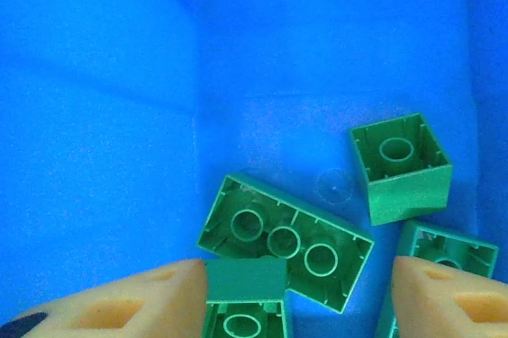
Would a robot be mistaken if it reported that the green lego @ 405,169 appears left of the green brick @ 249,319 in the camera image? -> Yes.
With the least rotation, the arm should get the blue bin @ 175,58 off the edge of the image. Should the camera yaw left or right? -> Right.
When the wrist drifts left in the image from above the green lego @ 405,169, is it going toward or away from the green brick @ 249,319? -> Toward.
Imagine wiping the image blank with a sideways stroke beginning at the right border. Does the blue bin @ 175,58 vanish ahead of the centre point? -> No.
